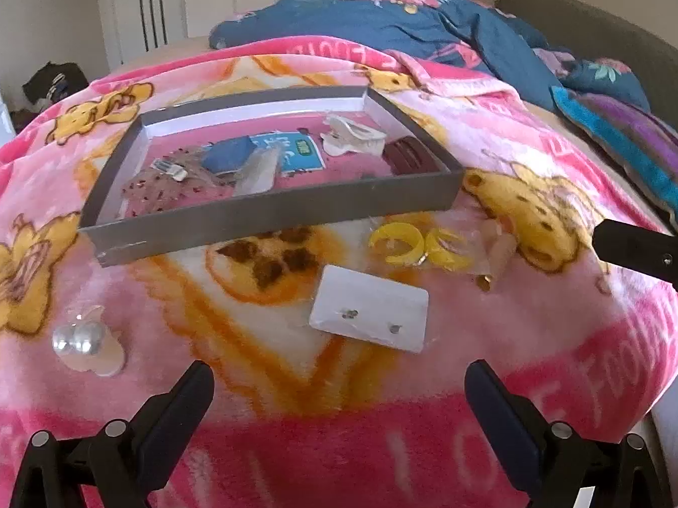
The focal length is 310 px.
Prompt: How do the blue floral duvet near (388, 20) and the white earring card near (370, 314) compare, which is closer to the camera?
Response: the white earring card

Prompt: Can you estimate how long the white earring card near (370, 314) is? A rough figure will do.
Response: roughly 6 cm

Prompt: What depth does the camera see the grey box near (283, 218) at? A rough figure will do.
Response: roughly 21 cm

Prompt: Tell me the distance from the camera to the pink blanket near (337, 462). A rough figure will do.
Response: roughly 13 cm

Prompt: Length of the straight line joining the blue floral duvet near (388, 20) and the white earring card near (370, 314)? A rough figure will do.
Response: roughly 63 cm

